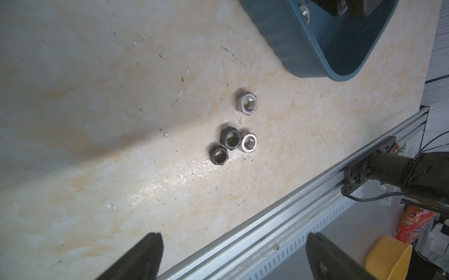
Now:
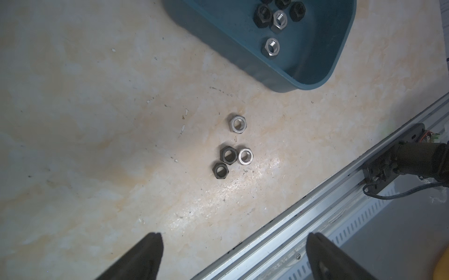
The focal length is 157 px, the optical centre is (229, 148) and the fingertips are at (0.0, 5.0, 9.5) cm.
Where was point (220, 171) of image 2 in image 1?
[217, 155]
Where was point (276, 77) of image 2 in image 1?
[306, 55]
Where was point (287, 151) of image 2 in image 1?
[287, 143]
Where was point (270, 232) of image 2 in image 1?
[256, 224]
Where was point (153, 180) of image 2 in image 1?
[132, 156]
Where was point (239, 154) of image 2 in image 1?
[243, 139]
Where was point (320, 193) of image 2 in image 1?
[306, 189]
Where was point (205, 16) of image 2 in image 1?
out of view
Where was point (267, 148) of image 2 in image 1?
[270, 137]
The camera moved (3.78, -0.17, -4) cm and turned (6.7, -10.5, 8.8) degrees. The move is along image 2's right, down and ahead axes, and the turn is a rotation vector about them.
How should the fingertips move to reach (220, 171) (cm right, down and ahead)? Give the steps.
Match in image 1: (217, 155)
Lens distortion: small
With the camera's turn undone = (217, 155) rotated by (-6.7, 10.5, -8.8) degrees = (248, 173)
Parallax in x = 248 − 220 = 28 px
Pixels from centre = 248 − 229 = 19 px
Depth = (focal length × move right − pixels from centre × move ahead) ÷ parallax = (157 × 3.78 − 19 × (-4)) ÷ 28 = (593.46 − (-76)) ÷ 28 = 669.46 ÷ 28 = 23.9 cm
Right of the camera ≈ -1.4 cm
Down from the camera ≈ 3.3 cm
Offset = (right, down, depth) − fingertips = (-1.4, 3.3, 23.9) − (0.0, 5.0, 9.5) = (-1.4, -1.7, 14.4) cm
Would closing now pinch that exact spot? no
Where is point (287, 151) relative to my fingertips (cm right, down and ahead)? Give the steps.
Match in image 1: (287, 143)
Lens distortion: small
With the camera's turn undone = (287, 143) rotated by (-6.7, 10.5, -8.8) degrees = (322, 150)
Parallax in x = 322 − 287 = 35 px
Pixels from centre = 322 − 229 = 93 px
Depth = (focal length × move right − pixels from centre × move ahead) ÷ parallax = (157 × 3.78 − 93 × (-4)) ÷ 35 = (593.46 − (-372)) ÷ 35 = 965.46 ÷ 35 = 27.6 cm
Right of the camera ≈ 10.0 cm
Down from the camera ≈ 0.5 cm
Offset = (right, down, depth) − fingertips = (10.0, 0.5, 27.6) − (0.0, 5.0, 9.5) = (10.0, -4.5, 18.1) cm
Would closing now pinch that exact spot? no
